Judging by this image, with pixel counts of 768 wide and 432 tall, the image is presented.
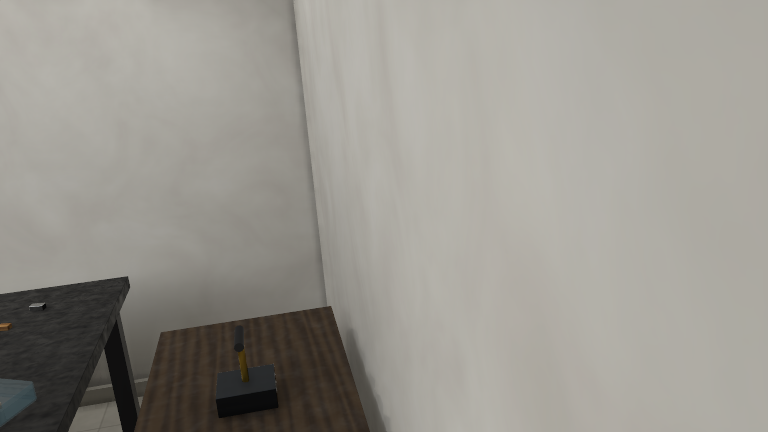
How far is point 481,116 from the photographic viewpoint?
0.681 meters

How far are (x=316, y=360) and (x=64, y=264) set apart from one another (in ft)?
5.356

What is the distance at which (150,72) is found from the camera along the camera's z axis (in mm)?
2897

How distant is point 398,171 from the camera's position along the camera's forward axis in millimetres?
1138

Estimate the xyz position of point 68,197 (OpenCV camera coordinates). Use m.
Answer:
(-1.413, -0.083, 2.972)

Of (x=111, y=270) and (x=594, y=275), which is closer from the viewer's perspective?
(x=594, y=275)

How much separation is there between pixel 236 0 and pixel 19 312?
1534 mm

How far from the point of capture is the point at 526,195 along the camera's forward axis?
0.591m

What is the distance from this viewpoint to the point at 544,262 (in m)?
0.571

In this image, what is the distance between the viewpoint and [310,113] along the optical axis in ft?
9.235

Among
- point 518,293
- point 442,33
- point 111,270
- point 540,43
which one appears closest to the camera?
point 540,43

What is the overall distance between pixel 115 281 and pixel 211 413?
107.7cm

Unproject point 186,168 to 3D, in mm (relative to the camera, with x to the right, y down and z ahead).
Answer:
(-905, -218, 3040)

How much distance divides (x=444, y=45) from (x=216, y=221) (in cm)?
252.1

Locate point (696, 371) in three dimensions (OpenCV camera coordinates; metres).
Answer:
(0.178, 0.089, 0.378)

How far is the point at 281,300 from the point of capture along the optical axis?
3308 mm

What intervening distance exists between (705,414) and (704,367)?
0.028 meters

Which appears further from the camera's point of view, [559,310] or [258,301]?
[258,301]

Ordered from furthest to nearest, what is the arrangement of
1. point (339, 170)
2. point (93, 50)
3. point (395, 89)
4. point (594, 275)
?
point (93, 50)
point (339, 170)
point (395, 89)
point (594, 275)

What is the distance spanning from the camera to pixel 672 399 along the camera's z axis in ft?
1.330

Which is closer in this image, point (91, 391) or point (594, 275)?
point (594, 275)

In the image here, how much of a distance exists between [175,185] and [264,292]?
2.215 ft

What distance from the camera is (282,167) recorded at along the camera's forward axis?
3126 mm
